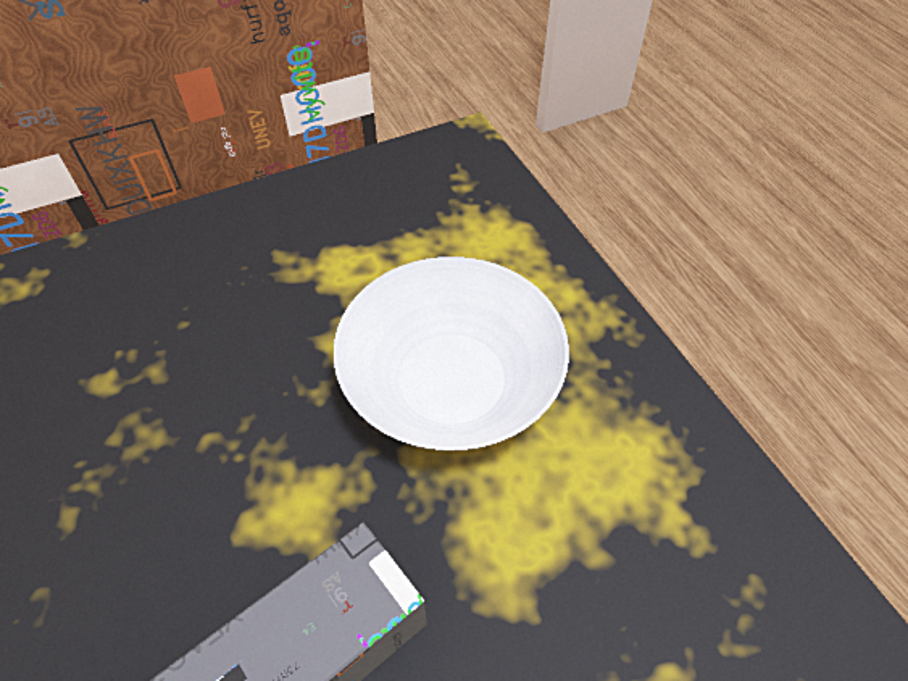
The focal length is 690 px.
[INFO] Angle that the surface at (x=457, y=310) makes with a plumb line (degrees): 45
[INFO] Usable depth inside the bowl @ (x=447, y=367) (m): 0.027
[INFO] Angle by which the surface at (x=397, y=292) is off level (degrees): 49
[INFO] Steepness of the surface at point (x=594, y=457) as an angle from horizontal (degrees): 0
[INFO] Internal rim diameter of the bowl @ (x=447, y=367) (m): 0.100
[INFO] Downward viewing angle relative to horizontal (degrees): 54
